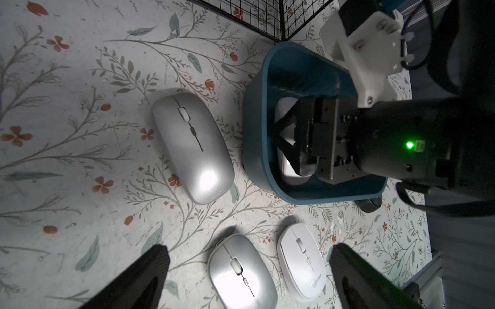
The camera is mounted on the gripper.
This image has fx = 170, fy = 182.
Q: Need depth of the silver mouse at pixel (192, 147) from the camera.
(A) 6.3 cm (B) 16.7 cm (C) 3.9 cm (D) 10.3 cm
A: (B) 16.7 cm
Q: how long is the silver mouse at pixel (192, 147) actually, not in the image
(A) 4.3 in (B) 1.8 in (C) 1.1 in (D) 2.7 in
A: (A) 4.3 in
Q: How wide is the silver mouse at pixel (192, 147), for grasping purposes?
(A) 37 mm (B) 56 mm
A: (B) 56 mm
